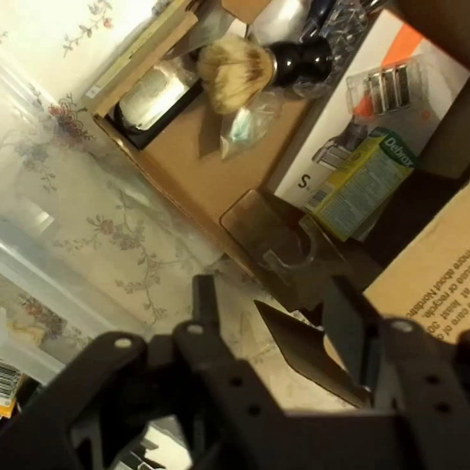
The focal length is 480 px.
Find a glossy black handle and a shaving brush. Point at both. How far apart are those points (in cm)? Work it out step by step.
Glossy black handle: at (304, 59), depth ≈ 40.5 cm
Shaving brush: at (243, 67), depth ≈ 37.4 cm
Offset in the image plane ≈ 5.8 cm
Depth offset = 40.5 - 37.4 = 3.1 cm
Distance = sqrt(offset in the image plane^2 + depth offset^2) = sqrt(5.8^2 + 3.1^2) = 6.6 cm
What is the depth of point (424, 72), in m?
0.443
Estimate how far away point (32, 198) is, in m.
0.424
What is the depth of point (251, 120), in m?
0.432
